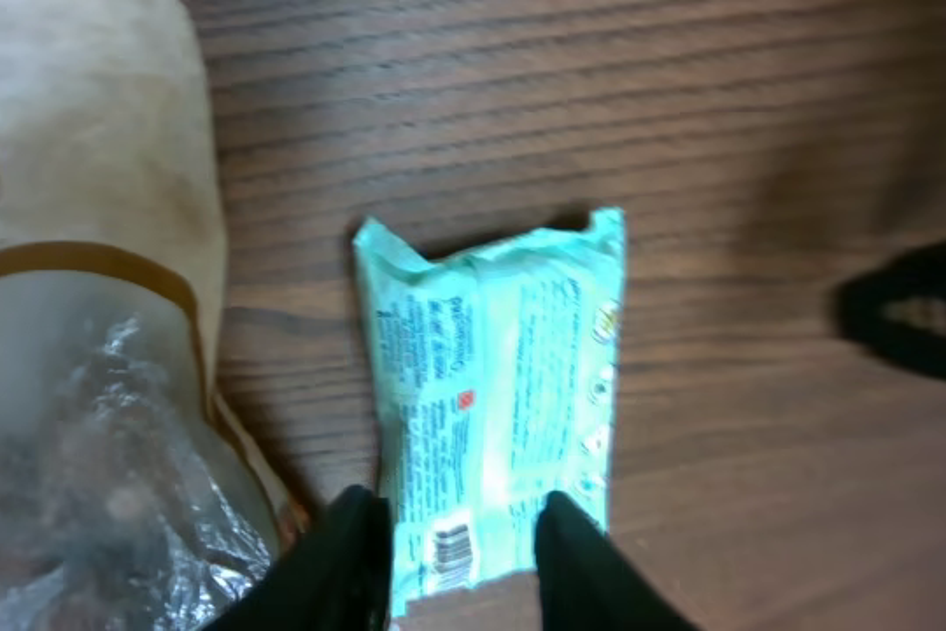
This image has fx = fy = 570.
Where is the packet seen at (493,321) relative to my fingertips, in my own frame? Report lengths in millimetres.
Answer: right by 10 millimeters, up by 5 millimeters, forward by 63 millimeters
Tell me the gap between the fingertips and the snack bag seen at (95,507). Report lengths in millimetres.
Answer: 87 millimeters
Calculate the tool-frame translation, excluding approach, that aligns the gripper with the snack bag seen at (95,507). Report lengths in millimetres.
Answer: left by 81 millimeters, down by 22 millimeters
